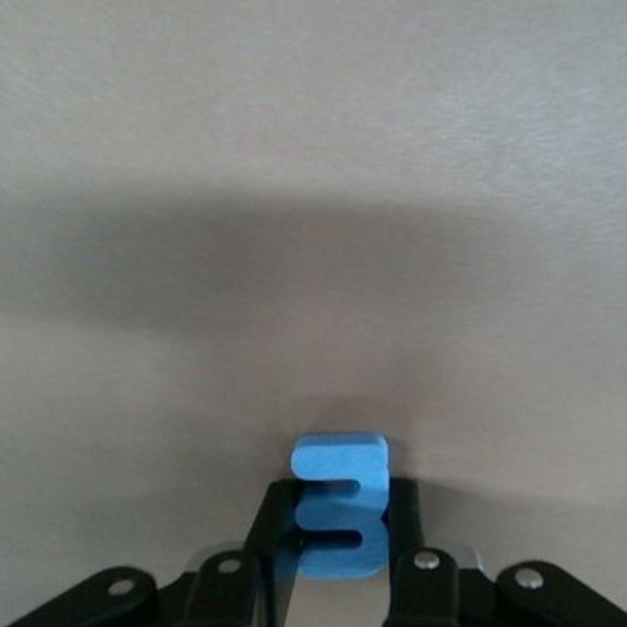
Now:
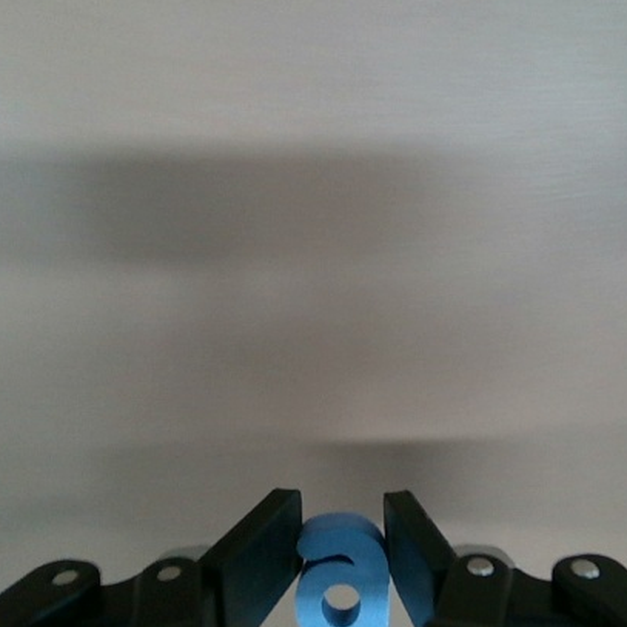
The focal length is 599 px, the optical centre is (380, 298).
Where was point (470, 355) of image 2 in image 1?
out of view
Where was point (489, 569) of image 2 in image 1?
on the gripper
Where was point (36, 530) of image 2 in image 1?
[80, 260]
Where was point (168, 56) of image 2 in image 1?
out of view
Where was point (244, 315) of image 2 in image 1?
[392, 5]
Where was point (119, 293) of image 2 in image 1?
out of view
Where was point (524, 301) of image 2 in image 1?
out of view
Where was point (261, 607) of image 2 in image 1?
on the gripper
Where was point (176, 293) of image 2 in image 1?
out of view
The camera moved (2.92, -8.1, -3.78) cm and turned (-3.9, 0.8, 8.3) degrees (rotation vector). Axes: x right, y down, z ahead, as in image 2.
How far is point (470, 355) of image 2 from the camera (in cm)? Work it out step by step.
Same point in image 1: out of view, so can't triangulate
Estimated depth ≈ 17.3 cm
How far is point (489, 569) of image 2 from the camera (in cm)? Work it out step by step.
Same point in image 1: it moves with the camera, so can't triangulate
Estimated depth ≈ 11.6 cm
